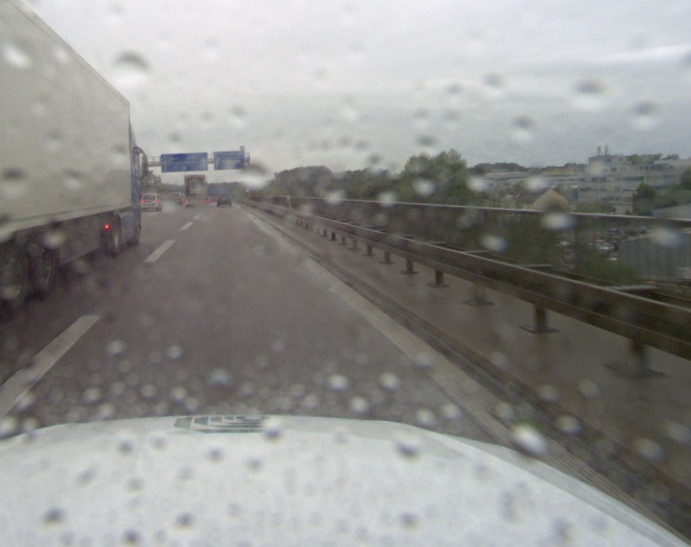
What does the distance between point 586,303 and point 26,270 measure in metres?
6.35

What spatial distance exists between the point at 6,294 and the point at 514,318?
5550mm

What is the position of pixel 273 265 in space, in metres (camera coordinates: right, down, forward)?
(-1.49, -0.16, 11.62)

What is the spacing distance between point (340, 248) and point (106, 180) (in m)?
5.45

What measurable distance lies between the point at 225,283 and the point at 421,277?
2937 millimetres

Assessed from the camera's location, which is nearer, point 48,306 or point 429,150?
point 48,306

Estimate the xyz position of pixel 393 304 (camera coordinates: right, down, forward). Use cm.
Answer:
(51, 36, 786)

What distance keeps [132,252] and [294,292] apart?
7.02 meters

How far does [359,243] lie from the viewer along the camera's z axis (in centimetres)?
1417

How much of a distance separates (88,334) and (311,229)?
45.9ft

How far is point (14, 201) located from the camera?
636 centimetres

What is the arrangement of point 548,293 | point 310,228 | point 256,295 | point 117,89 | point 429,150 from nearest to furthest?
point 548,293 < point 256,295 < point 117,89 < point 310,228 < point 429,150

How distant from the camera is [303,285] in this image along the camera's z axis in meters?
9.20

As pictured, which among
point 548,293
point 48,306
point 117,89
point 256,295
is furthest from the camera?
point 117,89

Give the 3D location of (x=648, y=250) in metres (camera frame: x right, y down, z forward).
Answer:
(2.65, -0.26, 6.18)

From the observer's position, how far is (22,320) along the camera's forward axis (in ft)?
20.9

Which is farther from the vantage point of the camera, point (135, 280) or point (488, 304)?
point (135, 280)

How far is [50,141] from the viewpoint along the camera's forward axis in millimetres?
7672

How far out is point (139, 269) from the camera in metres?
10.8

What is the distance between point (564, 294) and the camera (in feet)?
17.3

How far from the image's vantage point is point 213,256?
12940mm

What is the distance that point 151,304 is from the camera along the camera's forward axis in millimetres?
7466

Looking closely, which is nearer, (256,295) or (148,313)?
(148,313)
